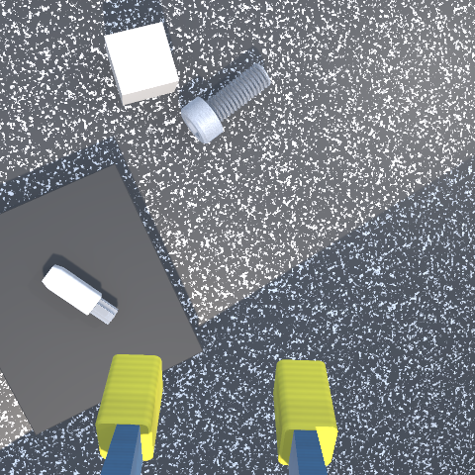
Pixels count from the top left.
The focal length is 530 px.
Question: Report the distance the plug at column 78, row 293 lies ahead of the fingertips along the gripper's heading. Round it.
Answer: 8 in.

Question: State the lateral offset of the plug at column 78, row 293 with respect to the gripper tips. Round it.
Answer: Left: 4 in.

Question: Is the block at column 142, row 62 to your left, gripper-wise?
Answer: Yes.

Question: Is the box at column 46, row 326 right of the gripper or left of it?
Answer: Left.

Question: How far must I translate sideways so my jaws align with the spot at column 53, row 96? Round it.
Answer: Left: 5 in.

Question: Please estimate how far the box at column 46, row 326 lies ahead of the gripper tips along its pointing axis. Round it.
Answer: 7 in.

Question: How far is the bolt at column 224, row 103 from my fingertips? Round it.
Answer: 11 in.

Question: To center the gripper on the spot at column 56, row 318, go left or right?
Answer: Left.

